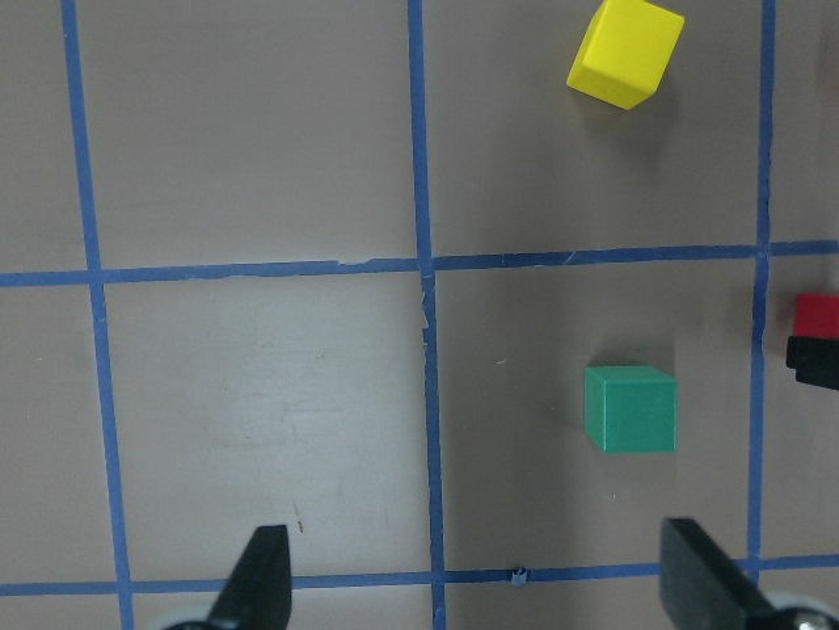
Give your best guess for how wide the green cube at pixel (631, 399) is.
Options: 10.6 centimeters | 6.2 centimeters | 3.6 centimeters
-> 6.2 centimeters
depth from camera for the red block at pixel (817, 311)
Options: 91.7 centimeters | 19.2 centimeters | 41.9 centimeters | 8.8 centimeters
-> 41.9 centimeters
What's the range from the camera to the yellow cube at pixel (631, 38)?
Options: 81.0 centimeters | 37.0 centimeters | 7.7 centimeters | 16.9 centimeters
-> 37.0 centimeters
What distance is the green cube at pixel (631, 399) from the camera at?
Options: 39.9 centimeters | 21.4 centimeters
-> 39.9 centimeters
